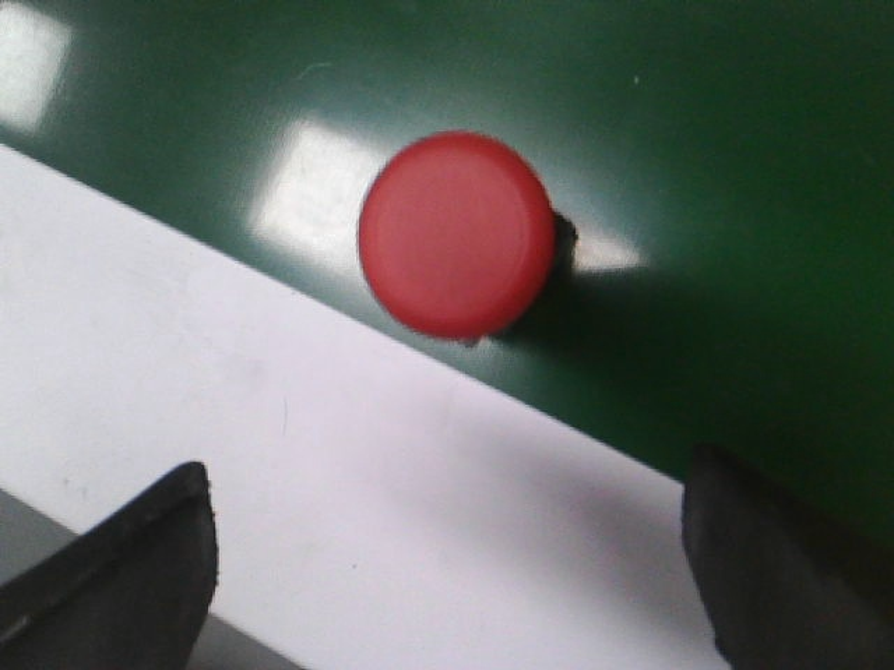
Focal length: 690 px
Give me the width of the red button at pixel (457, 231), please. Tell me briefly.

Looks like 30 millimeters.

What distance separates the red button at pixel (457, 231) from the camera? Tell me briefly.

I'd say 102 millimeters.

